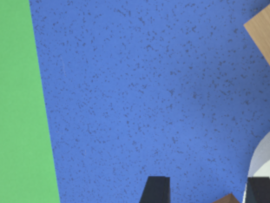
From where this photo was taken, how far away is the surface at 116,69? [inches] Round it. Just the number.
10
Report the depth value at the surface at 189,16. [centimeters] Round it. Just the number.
20
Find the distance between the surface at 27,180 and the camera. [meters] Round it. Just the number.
1.76
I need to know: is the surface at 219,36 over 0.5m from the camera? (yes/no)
No.
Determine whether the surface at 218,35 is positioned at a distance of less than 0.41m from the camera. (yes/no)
Yes.
